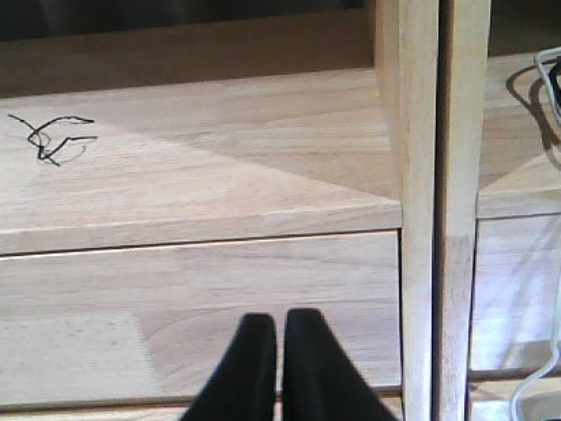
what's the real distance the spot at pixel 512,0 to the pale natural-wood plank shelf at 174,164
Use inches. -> 14 inches
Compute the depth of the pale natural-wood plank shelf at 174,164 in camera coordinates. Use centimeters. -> 43 centimeters
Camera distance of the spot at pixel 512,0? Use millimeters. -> 598 millimeters
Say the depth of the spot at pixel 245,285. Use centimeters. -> 41 centimeters
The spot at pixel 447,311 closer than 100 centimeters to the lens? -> yep
